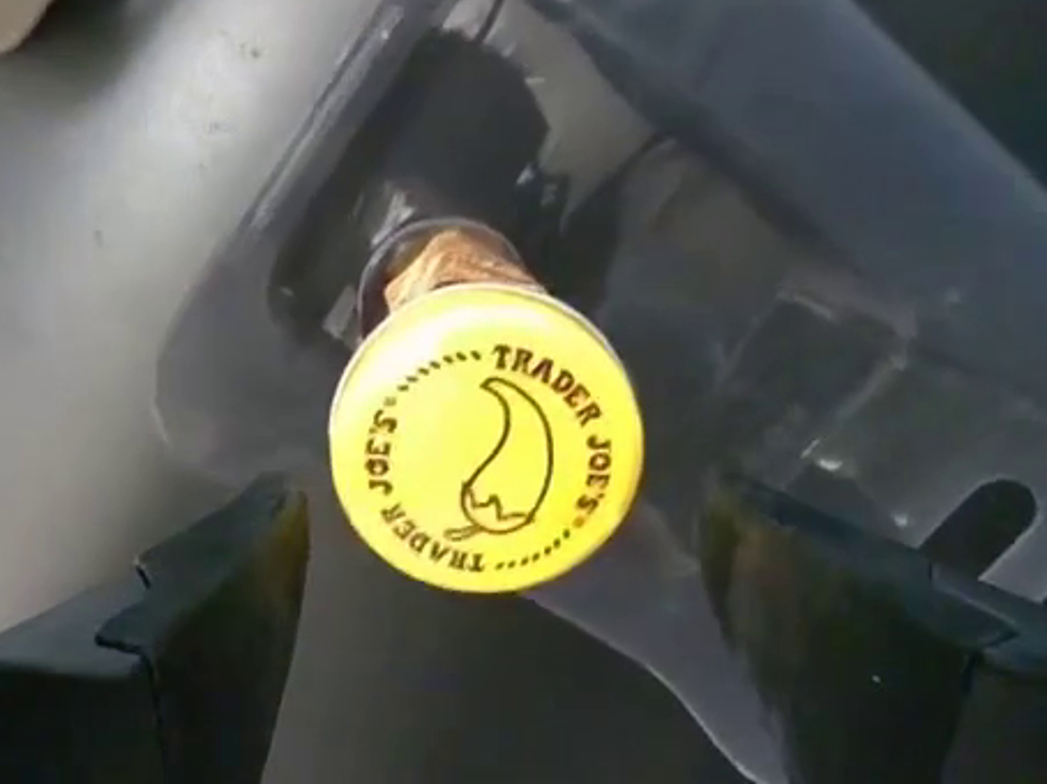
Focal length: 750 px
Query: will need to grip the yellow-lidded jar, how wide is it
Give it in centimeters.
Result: 4.8 centimetres wide.
